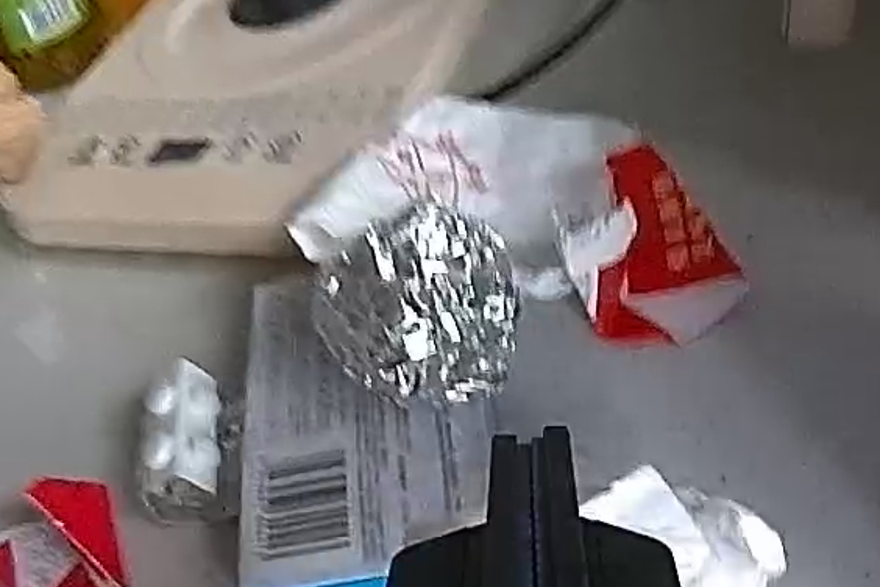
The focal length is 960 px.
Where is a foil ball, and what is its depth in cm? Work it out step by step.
Pixel: (417, 305)
Edge pixels: (314, 293), (517, 307)
Size in pixels = √((517 − 314)² + (307 − 293)²) = 203 px
True size ≈ 4.8 cm
Depth = focal length × true size / size in pixels = 960 × 4.8 / 203 = 22.7 cm
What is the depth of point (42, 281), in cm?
33.1
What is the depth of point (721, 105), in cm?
33.5
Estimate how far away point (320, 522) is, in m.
0.21
